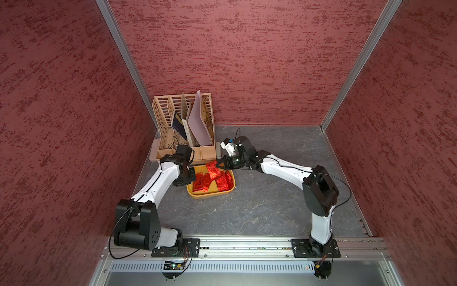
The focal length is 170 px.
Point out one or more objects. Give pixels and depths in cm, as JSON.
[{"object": "beige thin book", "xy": [190, 141], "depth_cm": 95.4}, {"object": "brown cardboard sheet", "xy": [183, 101], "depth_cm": 101.9}, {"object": "dark blue booklet", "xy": [177, 122], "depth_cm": 97.3}]
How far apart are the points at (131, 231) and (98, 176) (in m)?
0.42
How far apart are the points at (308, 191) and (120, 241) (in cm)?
51.1
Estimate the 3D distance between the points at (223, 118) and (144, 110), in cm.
50.7
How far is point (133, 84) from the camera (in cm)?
97.2
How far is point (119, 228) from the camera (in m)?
0.43
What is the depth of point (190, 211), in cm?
85.7
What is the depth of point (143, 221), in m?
0.42
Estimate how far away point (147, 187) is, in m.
0.49
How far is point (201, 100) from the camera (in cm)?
95.9
